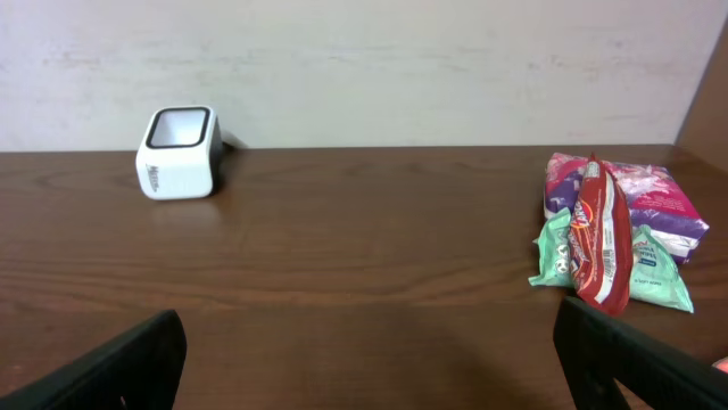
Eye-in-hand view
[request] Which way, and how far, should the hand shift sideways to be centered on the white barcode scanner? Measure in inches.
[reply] Left by 8.7 in.
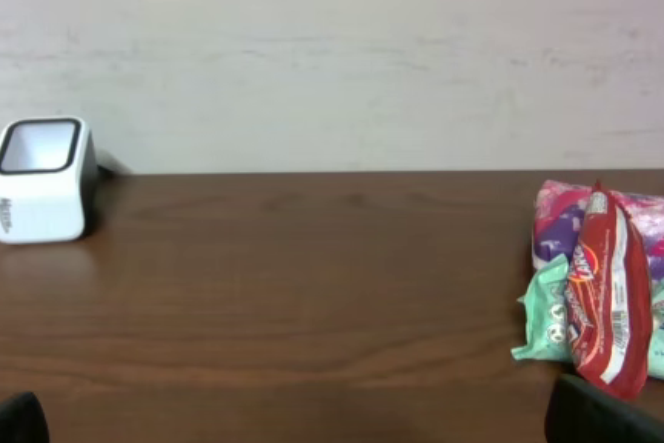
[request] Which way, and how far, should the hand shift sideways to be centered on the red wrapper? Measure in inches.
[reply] Right by 7.8 in.
